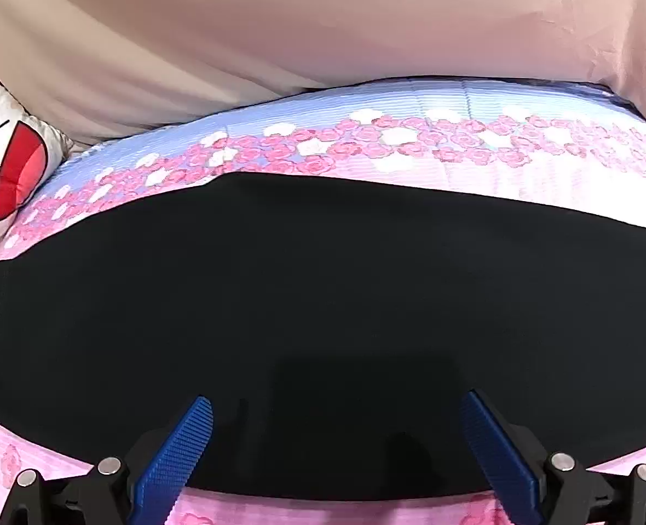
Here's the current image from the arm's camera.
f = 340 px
(1) does the camera sit more than 40 cm from the pants at (336, 294)
Solution: Nope.
(2) Seen from the camera, which is farther off, the spot at pixel (433, 462) or the spot at pixel (146, 275)?
Solution: The spot at pixel (146, 275).
(3) Tell me how far it is between the spot at pixel (138, 523) and the pants at (336, 294). A rough figure will do.
Solution: 15 cm.
(4) Work out how much farther the spot at pixel (139, 123) lies from the camera than the spot at pixel (307, 489) does. A rough figure will do.
Solution: 33 cm.
(5) In three-dimensional space, how far apart are the spot at pixel (352, 251) and the spot at pixel (433, 462)? A rough figure will do.
Solution: 13 cm.
(6) How far does the camera sit from the spot at pixel (138, 523)? A rough figure will do.
Solution: 5 cm.
(7) Guess how far the spot at pixel (352, 251) is from the lens. A rough figure will do.
Solution: 21 cm.
